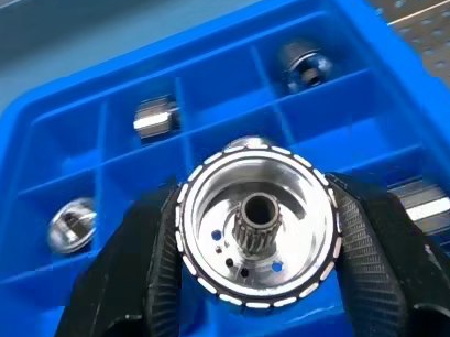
Prompt: Give me the width of the metal roller, please. (in millimetres)
Response: around 35 mm

Prompt: The metal roller is how far from the camera in millimetres?
Response: around 92 mm

